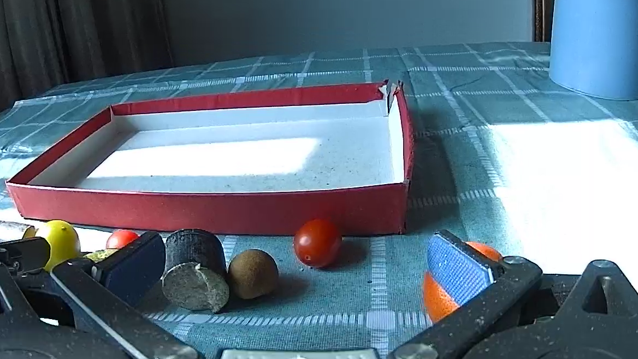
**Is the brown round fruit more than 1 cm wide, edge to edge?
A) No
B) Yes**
B) Yes

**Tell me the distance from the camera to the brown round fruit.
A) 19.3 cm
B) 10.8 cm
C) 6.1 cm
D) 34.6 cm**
A) 19.3 cm

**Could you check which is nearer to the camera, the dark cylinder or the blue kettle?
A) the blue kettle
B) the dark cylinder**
B) the dark cylinder

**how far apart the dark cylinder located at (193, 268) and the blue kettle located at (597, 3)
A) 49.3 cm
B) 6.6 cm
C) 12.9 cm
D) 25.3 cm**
A) 49.3 cm

